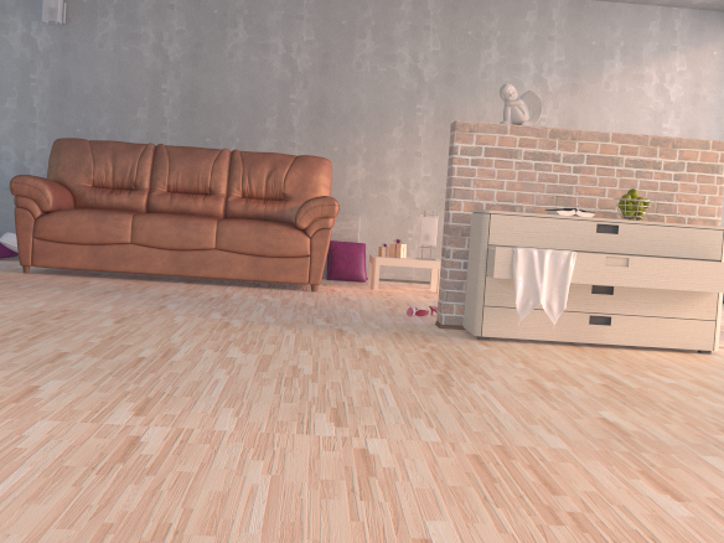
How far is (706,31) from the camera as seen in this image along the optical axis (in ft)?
30.3

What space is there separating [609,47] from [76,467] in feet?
25.5

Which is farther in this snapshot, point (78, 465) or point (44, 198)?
point (44, 198)

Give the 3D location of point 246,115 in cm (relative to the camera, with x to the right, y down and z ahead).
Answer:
(-95, -128, 911)

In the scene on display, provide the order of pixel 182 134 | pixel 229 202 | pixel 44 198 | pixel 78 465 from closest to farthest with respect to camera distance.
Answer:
1. pixel 78 465
2. pixel 44 198
3. pixel 229 202
4. pixel 182 134

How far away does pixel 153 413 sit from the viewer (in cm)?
288

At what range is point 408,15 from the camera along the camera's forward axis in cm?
911

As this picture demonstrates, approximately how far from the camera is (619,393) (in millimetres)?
3759

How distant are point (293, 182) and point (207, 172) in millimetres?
627

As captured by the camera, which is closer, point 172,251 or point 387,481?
point 387,481

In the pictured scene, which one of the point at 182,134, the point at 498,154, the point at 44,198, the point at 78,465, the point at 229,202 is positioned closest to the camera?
the point at 78,465

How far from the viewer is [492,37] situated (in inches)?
360

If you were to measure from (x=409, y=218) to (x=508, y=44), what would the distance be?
168 cm

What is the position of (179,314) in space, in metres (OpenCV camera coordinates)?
(-0.90, 0.21, 5.43)

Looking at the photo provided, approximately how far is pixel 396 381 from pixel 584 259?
1.56 m

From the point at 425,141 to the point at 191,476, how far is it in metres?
7.15

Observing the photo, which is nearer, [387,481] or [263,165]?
[387,481]

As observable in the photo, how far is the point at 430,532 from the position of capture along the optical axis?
1.96 metres

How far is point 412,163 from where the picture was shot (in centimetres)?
919

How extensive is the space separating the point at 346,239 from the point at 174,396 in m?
5.91

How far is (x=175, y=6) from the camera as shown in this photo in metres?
9.04

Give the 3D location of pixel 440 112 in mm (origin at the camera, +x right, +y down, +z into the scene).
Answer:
(659, -1331, 9169)

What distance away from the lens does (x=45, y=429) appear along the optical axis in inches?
103
